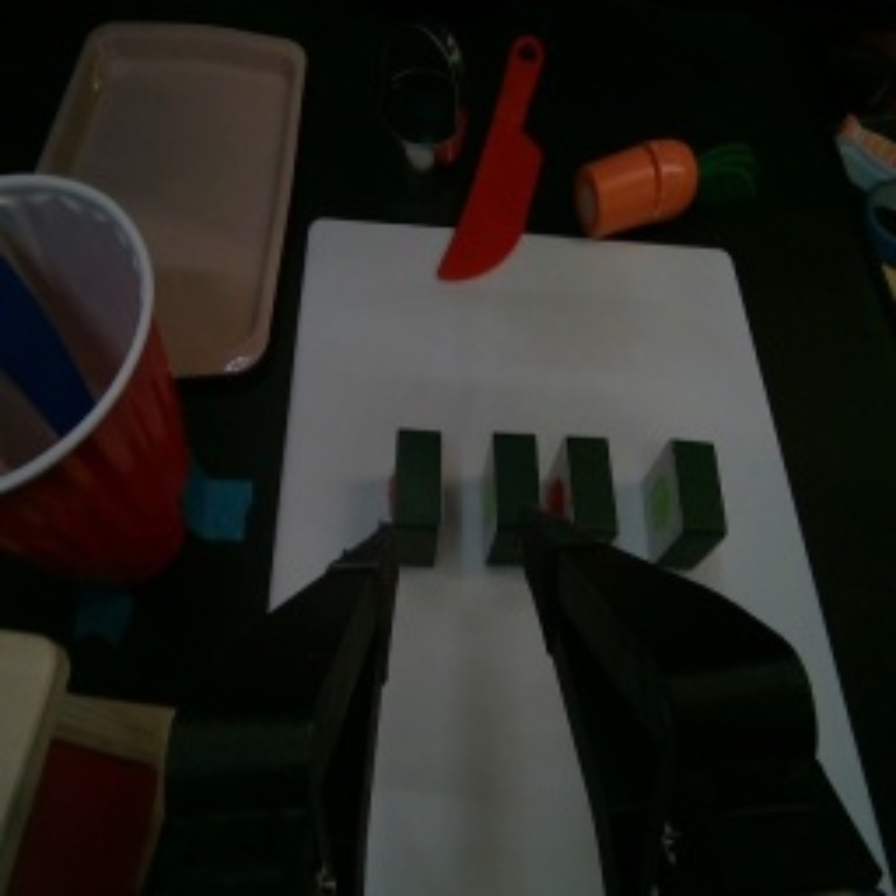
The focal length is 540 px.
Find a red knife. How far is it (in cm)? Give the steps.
Location: (491, 218)
Edges: (483, 156), (536, 173)
Span in the image = √((536 − 483)² + (173 − 156)²) = 56 px
Physical span ≈ 3.4 cm
Distance from the camera = focal length × physical span ÷ span in the image = 540 × 3.4 ÷ 56 = 32.8 cm
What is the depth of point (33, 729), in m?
0.125
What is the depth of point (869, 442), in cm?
28.9
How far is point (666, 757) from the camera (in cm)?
7.5
